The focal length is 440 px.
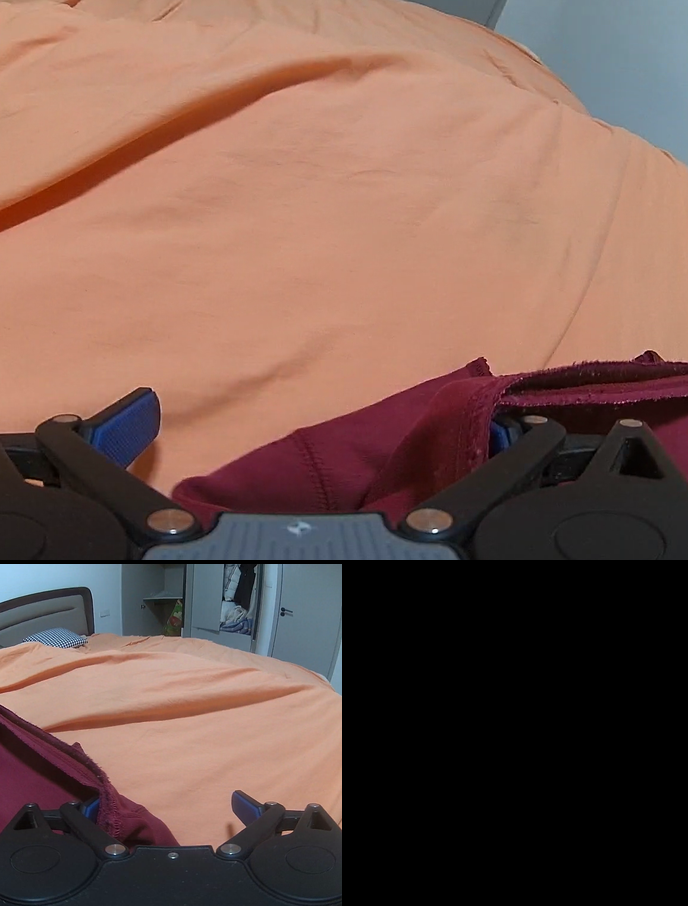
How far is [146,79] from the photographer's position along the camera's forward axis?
0.267m

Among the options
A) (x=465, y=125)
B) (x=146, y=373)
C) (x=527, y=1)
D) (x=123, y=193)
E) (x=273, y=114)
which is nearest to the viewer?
(x=146, y=373)

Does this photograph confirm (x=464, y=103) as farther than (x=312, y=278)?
Yes

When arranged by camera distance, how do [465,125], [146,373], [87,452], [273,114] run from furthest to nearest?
[465,125]
[273,114]
[146,373]
[87,452]

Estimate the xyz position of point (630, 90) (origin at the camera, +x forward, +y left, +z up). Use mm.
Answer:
(1683, -1418, 908)

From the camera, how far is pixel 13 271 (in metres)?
0.159

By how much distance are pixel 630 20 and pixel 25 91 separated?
8.078 ft

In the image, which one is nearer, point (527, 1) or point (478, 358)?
point (478, 358)

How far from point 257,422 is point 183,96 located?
21.0 centimetres

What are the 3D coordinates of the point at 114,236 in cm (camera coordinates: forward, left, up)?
(19.9, 11.3, 2.2)

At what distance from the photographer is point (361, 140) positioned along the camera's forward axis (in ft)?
1.059

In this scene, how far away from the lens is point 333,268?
9.33 inches

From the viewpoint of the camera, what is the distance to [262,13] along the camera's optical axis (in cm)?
78.5

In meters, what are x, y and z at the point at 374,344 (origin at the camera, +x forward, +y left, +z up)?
(0.214, -0.015, -0.031)

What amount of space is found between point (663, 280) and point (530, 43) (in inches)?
101.24

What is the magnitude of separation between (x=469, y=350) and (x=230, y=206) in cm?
15.2

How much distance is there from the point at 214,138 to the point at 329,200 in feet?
0.284

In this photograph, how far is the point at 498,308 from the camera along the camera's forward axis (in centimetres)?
25.3

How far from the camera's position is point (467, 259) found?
0.276 m

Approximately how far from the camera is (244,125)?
288 mm

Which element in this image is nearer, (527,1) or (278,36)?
(278,36)

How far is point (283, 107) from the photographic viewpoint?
0.315m

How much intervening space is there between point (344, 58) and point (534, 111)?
0.277m
